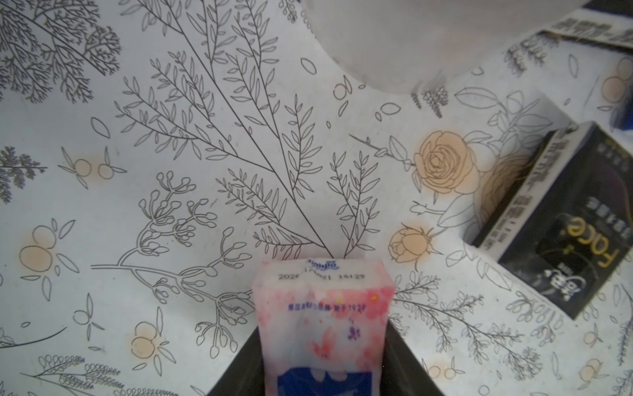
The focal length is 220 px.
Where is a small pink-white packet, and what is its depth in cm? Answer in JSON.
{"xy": [321, 301], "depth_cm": 7.0}
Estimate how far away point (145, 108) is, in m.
0.094
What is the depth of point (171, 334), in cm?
10.7
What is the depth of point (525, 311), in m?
0.117
